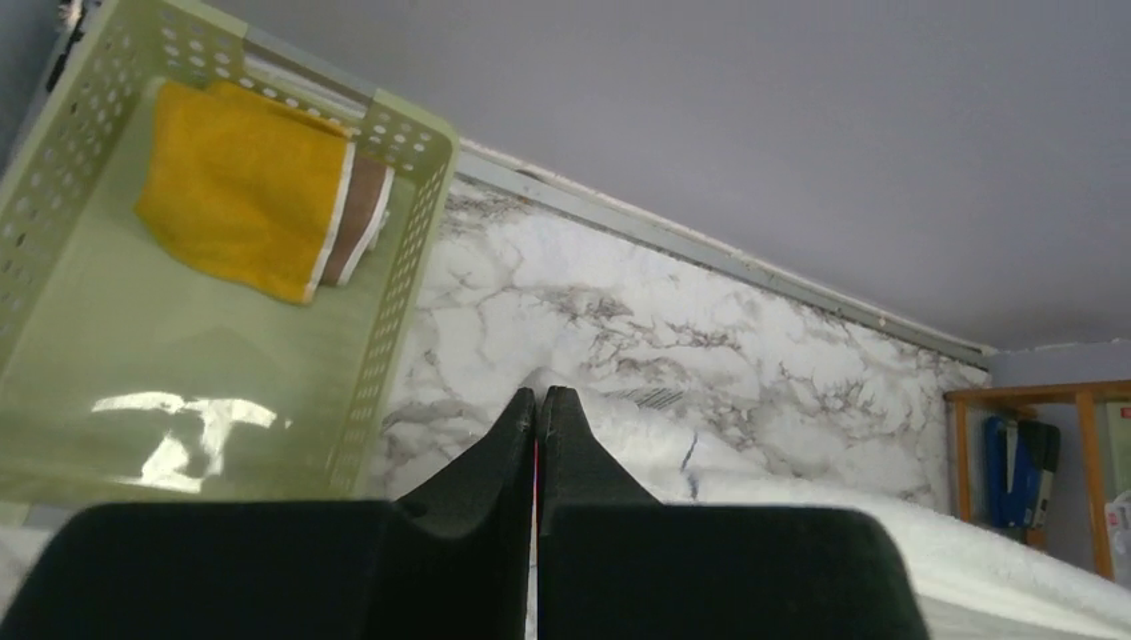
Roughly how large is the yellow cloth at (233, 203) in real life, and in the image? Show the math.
Physical size ≈ 12.2 cm
Edges: (209, 274), (269, 101)
Size in the image = √((269 - 209)² + (274 - 101)²) = 183 px
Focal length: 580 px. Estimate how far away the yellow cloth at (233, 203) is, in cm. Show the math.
Distance from the camera = focal length · physical size / size in the image = 580 · 12.2 / 183 = 38.7 cm
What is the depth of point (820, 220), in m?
0.557
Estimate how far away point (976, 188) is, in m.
0.459
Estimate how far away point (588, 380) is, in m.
0.525
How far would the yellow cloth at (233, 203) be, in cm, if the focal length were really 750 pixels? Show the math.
Distance from the camera = focal length · physical size / size in the image = 750 · 12.2 / 183 = 50.0 cm
